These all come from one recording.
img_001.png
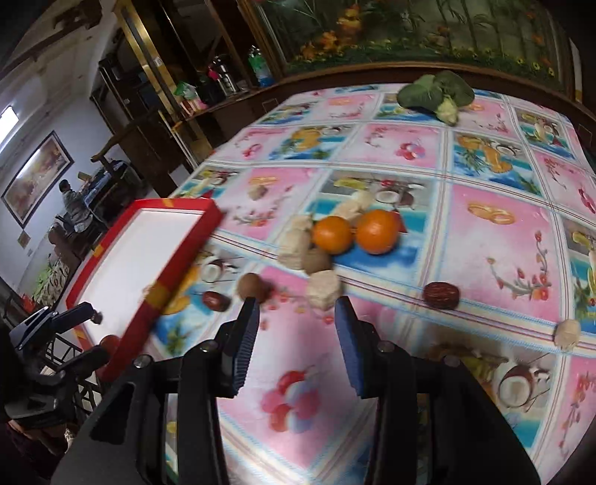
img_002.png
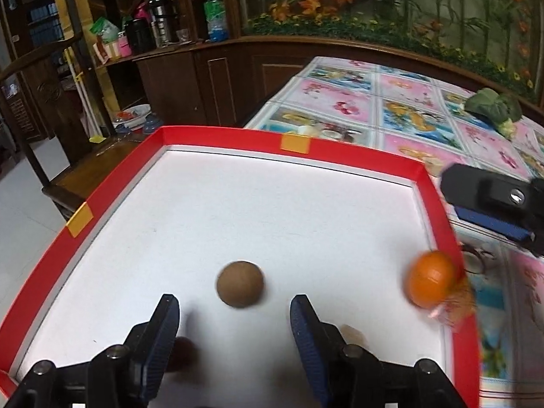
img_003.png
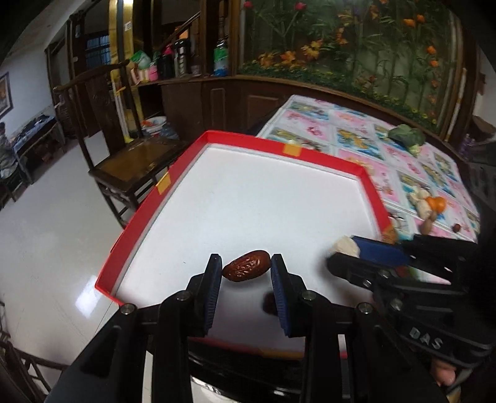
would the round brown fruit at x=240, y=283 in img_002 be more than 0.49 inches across yes
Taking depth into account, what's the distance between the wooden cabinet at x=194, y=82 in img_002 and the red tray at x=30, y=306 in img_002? 55.6 inches
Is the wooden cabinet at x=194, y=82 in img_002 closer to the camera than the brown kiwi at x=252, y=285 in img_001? no
